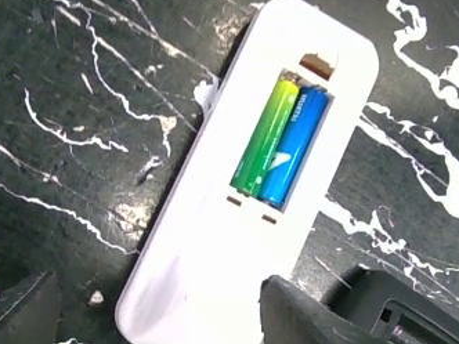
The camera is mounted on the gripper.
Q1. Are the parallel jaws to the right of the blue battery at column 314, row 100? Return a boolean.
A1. False

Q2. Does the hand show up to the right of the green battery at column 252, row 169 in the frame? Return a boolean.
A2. False

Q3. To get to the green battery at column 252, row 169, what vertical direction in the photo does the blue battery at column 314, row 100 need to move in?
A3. Down.

